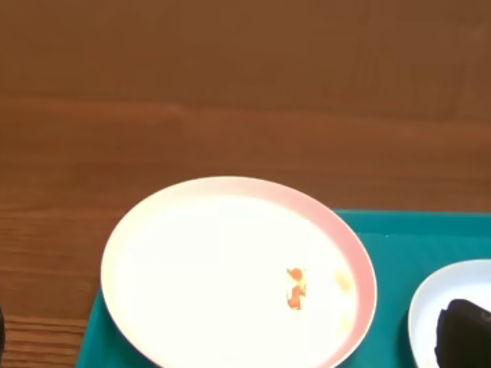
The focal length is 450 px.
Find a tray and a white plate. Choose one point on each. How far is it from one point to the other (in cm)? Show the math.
Tray: pixel (415, 241), depth ~ 38.5 cm
White plate: pixel (245, 329), depth ~ 29.0 cm
Offset in the image plane ~ 15.6 cm
Depth offset = 38.5 - 29.0 = 9.5 cm
Straight-line distance = sqrt(offset in the image plane**2 + depth offset**2) = sqrt(15.6**2 + 9.5**2) = 18.3 cm
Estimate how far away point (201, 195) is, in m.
0.373
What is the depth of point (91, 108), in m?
0.586
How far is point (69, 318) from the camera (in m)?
0.299
